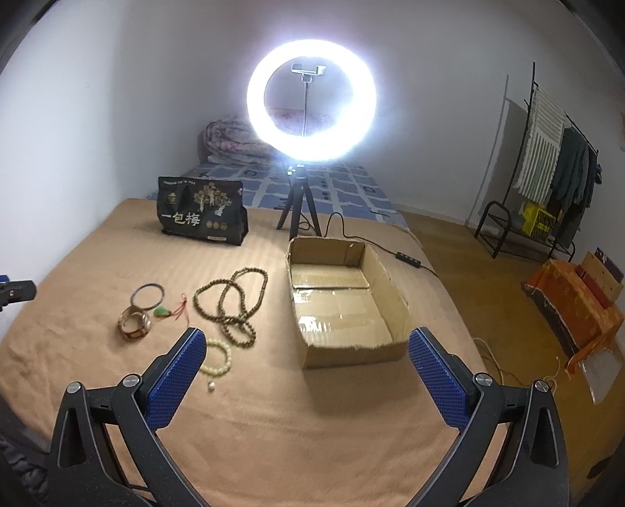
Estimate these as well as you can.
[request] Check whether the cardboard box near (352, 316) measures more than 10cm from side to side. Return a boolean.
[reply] True
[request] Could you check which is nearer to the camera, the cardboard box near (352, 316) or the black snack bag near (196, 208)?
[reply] The cardboard box.
